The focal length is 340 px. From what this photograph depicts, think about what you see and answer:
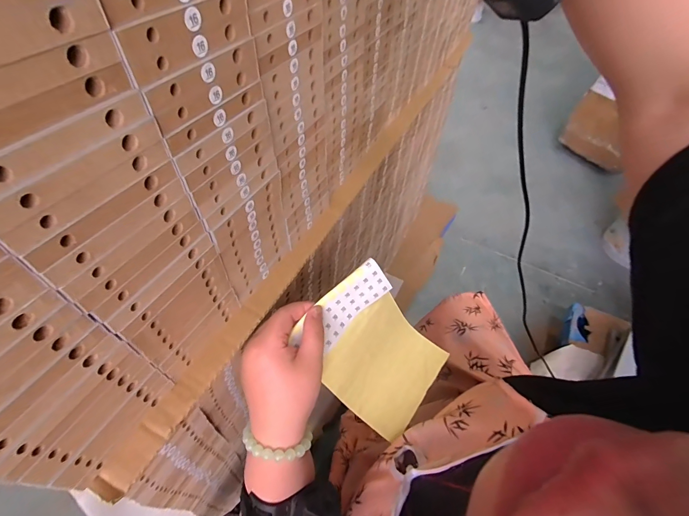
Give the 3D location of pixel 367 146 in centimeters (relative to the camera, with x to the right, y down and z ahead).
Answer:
(3.2, -15.3, 47.3)

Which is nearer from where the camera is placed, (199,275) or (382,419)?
(199,275)

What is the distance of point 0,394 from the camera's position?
159mm

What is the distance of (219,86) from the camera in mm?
198

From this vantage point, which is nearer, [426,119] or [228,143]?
[228,143]

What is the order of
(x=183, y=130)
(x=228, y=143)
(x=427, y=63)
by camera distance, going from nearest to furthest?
(x=183, y=130), (x=228, y=143), (x=427, y=63)

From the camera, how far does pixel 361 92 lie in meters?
0.377

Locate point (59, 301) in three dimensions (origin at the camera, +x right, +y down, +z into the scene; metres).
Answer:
(-0.136, 0.021, 0.165)

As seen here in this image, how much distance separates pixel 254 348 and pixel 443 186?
127.2 centimetres

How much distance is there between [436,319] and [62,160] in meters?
0.638

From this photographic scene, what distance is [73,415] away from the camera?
0.200m

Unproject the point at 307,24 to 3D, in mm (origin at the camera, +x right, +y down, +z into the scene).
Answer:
(-27, -167, 246)

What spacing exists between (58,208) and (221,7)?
0.423 ft

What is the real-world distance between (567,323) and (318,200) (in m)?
0.952

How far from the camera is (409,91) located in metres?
0.551

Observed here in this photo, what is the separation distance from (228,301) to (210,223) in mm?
90

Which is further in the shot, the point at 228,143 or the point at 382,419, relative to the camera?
the point at 382,419

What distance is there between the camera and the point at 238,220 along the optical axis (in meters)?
0.261

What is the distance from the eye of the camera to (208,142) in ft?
0.675

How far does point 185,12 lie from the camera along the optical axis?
164 mm

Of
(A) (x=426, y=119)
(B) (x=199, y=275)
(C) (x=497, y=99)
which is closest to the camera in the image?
(B) (x=199, y=275)

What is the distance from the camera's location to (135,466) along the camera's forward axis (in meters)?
0.243

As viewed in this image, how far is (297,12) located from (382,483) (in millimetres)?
388
